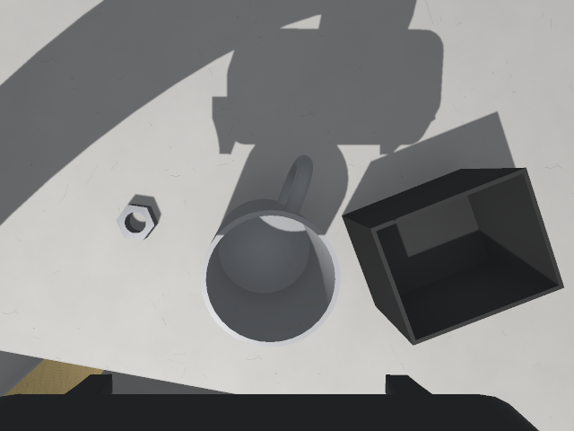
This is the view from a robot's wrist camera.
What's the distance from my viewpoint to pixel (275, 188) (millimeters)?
320 millimeters.
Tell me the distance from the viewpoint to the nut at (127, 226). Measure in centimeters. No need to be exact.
30 centimeters.
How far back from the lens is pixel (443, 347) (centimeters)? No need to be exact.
35 centimeters.
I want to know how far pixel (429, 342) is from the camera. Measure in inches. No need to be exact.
14 inches.
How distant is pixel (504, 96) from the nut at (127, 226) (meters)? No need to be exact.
0.31 meters.
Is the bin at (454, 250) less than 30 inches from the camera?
Yes.
